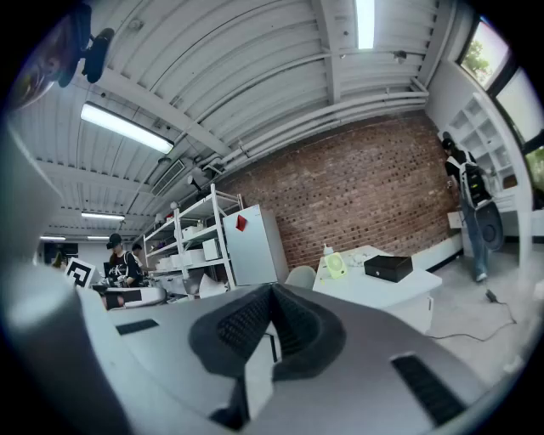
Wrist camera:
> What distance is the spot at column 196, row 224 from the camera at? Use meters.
About 2.323 meters
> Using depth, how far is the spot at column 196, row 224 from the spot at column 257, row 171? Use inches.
About 62.1 inches
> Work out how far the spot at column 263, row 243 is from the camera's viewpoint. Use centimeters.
About 132.8 centimeters
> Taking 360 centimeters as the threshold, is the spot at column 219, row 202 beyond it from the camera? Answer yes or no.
No
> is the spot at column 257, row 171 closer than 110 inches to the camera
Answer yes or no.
Yes
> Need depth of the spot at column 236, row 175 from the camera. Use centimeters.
About 228.1 centimeters
